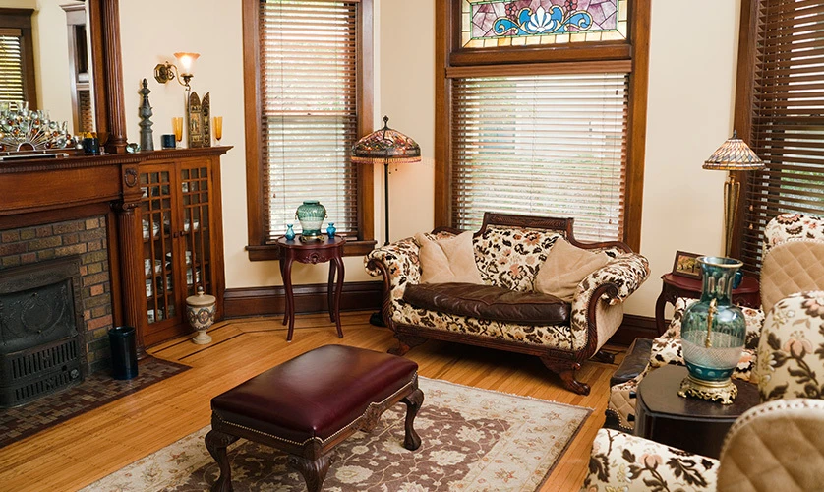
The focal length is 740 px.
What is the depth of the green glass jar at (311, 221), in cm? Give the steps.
Opposite edges: (311, 200), (311, 240)
True span ≈ 30.0 cm
Apparent span = 240 - 200 = 40 px
Distance = focal length × true span / apparent span = 740 × 30.0 / 40 = 555.0 cm
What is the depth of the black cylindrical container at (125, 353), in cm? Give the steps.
Opposite edges: (121, 325), (125, 380)
True span ≈ 33.9 cm
Apparent span = √((125 - 121)² + (380 - 325)²) = 55 px
Distance = focal length × true span / apparent span = 740 × 33.9 / 55 = 456.1 cm
